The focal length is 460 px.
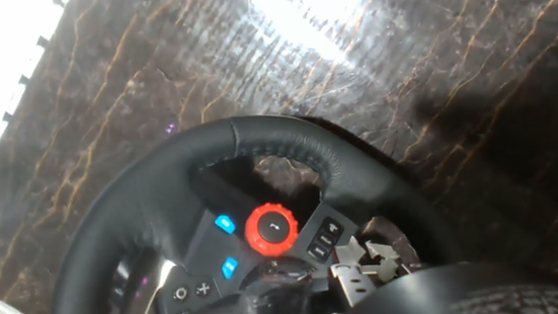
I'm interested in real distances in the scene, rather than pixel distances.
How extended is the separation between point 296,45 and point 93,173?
0.811ft

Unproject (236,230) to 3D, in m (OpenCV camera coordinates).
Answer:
(-0.029, 0.049, 0.308)

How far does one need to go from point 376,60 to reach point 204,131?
0.18 metres

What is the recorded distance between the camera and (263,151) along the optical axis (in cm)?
33.5

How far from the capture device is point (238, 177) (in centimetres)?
45.5

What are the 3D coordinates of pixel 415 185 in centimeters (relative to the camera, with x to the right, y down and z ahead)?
(12.9, 2.7, 43.3)

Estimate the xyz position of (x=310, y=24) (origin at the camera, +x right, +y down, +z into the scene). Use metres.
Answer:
(0.028, -0.120, 0.415)

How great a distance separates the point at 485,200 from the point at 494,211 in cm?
1.4

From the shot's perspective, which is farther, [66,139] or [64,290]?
[66,139]

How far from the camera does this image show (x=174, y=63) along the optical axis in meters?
0.44

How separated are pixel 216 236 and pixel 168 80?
20.3 centimetres

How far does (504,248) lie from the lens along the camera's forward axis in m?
0.43

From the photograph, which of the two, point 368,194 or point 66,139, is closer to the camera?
point 368,194

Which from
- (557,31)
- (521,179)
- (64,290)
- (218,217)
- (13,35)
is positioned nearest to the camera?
(64,290)

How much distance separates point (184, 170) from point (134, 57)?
0.20m

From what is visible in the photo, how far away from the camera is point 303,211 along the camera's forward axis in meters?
0.46

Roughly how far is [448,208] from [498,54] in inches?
5.72

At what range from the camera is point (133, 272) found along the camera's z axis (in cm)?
30.2

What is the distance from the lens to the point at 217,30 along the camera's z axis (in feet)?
1.40

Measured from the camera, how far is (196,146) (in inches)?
12.14

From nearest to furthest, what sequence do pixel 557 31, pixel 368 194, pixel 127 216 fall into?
pixel 127 216
pixel 368 194
pixel 557 31

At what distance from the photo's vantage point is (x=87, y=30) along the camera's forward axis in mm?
446

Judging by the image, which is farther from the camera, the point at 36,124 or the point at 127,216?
the point at 36,124
